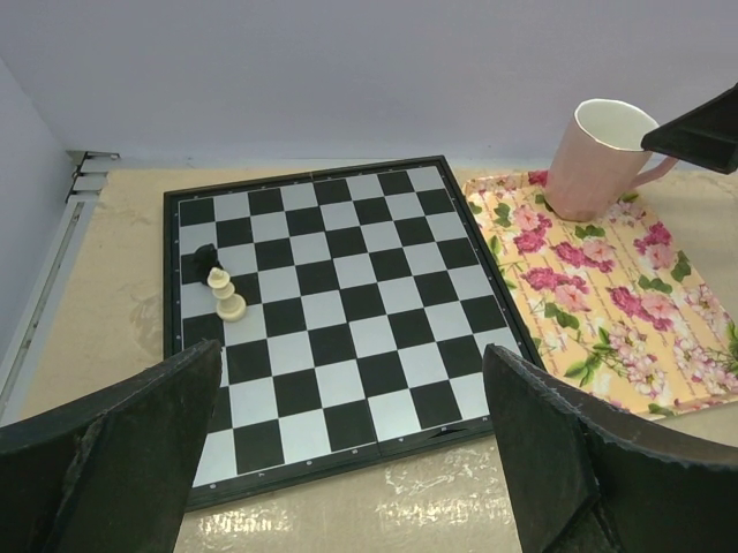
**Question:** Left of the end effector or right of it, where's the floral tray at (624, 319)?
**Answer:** right

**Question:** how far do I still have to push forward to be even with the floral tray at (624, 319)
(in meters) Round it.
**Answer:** approx. 0.18 meters

